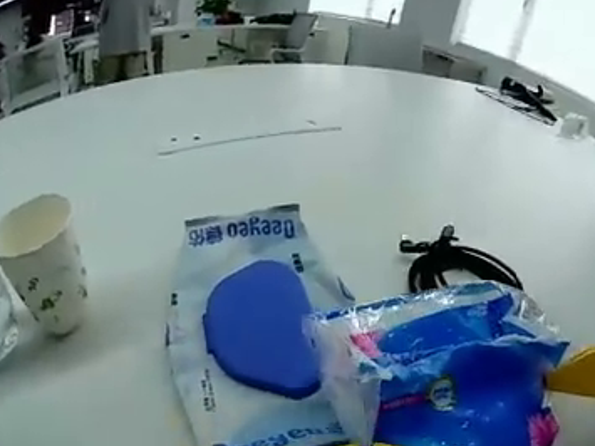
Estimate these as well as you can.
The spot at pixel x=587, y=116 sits 166 cm from the camera.
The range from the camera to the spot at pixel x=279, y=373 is 19 cm.
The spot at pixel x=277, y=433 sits 16 cm from the camera.
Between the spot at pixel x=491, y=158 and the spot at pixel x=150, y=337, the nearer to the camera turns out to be the spot at pixel x=150, y=337.
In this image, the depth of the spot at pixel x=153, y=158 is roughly 44 cm.
